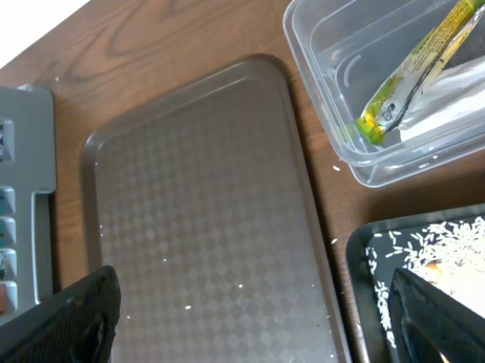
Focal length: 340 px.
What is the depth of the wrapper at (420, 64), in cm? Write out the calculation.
Actual size ≈ 2.6 cm
Edges: (408, 54), (435, 76)
Size in the image = √((435 − 408)² + (76 − 54)²) = 35 px
Depth = focal length × actual size ÷ size in the image = 340 × 2.6 ÷ 35 = 25.3 cm
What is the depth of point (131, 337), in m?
0.389
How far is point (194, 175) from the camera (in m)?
0.377
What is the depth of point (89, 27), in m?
0.498
